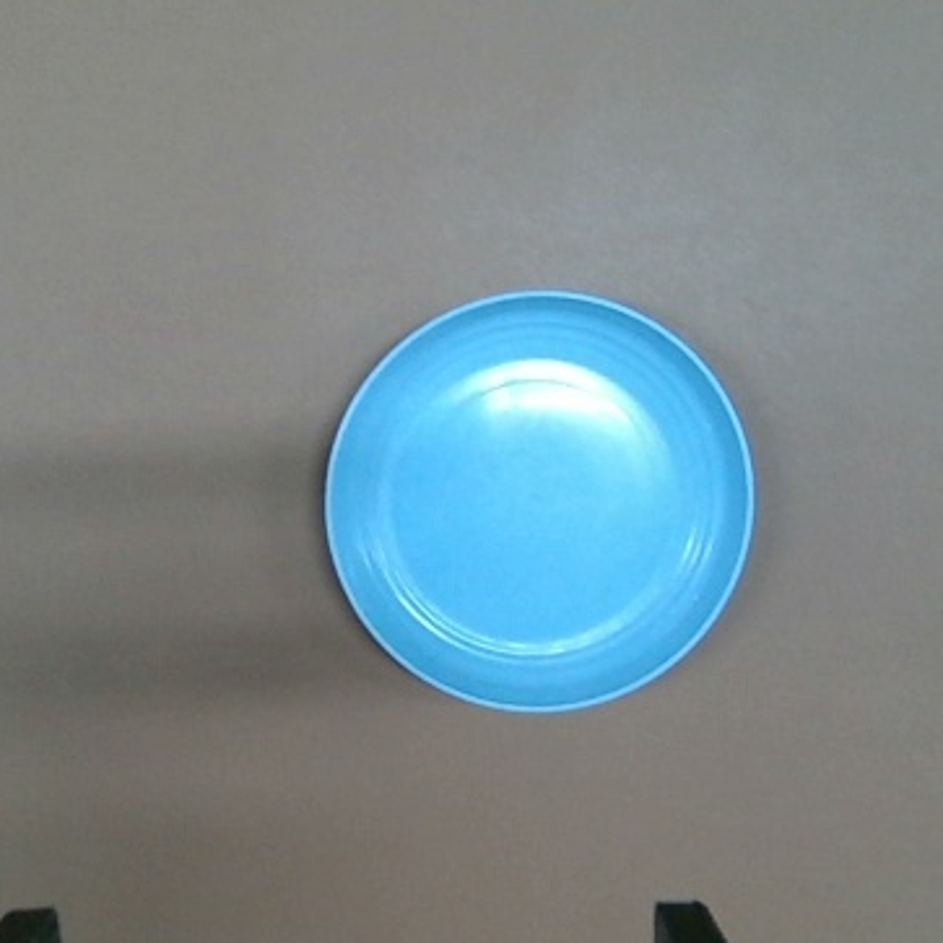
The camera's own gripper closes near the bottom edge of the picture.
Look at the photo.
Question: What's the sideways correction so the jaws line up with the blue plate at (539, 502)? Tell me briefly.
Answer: It's 68 mm to the right.

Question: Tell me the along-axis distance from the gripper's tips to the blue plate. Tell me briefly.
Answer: Around 325 mm forward.

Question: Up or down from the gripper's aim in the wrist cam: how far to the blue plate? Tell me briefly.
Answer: I'd say 46 mm up.

